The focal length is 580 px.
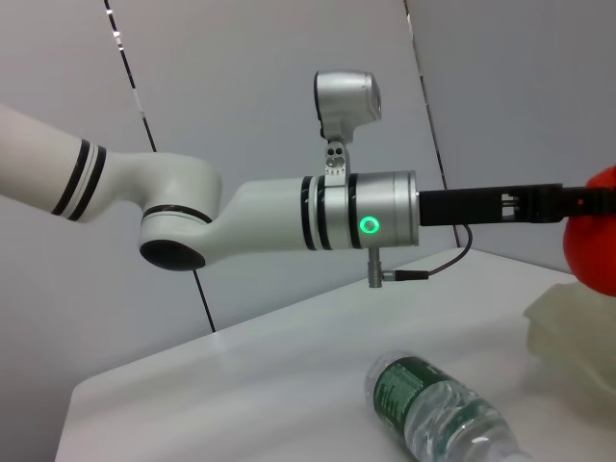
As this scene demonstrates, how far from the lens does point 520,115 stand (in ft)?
2.250

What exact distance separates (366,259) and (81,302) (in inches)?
15.91

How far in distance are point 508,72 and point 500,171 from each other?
0.130 meters

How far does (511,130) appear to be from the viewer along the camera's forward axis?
0.707 m

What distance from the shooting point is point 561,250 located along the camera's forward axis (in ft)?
2.276

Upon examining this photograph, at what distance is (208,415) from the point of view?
58.2 centimetres

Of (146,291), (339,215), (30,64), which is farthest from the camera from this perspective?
(146,291)

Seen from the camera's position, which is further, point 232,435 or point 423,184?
point 423,184

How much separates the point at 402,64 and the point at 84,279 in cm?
53.4

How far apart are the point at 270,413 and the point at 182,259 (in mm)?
195

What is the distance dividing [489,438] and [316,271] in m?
0.526

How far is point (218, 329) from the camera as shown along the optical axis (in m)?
0.843

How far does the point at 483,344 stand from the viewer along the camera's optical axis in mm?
575

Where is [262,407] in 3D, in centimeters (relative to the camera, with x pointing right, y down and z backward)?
(-5.0, 17.0, -56.6)

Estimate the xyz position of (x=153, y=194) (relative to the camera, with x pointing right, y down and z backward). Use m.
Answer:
(-0.125, -0.029, -0.454)

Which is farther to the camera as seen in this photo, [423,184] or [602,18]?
[423,184]

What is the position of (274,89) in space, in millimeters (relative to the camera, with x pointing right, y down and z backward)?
(-54, -197, -800)

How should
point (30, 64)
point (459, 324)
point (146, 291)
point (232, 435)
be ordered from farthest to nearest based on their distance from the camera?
point (146, 291) > point (30, 64) > point (459, 324) > point (232, 435)

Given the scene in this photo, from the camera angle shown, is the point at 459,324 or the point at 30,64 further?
the point at 30,64

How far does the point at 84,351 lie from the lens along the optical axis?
0.787m

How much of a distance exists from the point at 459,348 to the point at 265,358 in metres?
0.229

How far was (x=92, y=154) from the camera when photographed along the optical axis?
1.490 ft

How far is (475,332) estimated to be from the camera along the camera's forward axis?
1.989ft
